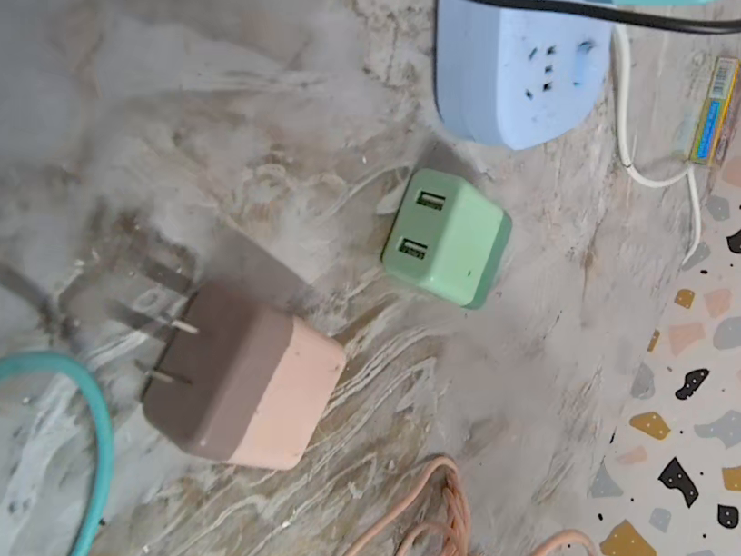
How far are the green adapter seen at (x=442, y=253) and the pink wall adapter seen at (x=236, y=398) from each other?
Answer:
My estimate is 0.092 m.
Let's figure out how wide the pink wall adapter seen at (x=236, y=398) is.
Answer:
About 0.048 m, judging by the image.
Which sits closer to the camera, the pink wall adapter seen at (x=236, y=398) or the green adapter seen at (x=442, y=253), in this frame?
Answer:
The pink wall adapter is closer to the camera.
